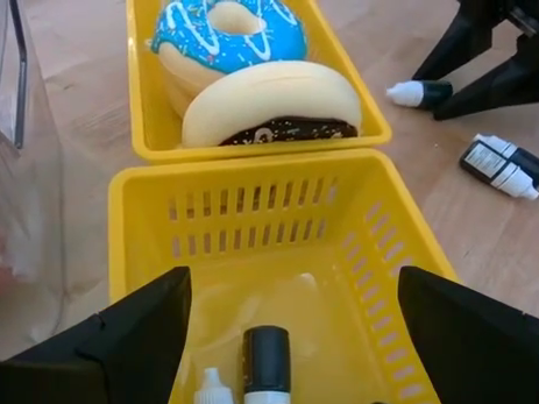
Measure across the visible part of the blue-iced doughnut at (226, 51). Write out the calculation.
Real size ≈ 7.9 cm
Edge pixels: (154, 37), (305, 37)
Size in the image = 305 - 154 = 151 px
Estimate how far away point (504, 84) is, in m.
0.244
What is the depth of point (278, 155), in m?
0.154
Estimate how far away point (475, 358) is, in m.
0.074
